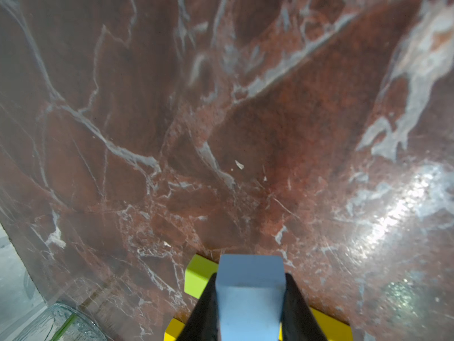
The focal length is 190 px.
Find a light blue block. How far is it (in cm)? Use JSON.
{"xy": [251, 280], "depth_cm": 7.6}
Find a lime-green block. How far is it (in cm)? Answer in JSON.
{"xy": [202, 268], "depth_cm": 14.4}
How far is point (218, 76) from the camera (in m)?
0.089
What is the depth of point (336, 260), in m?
0.115
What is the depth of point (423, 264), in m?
0.099
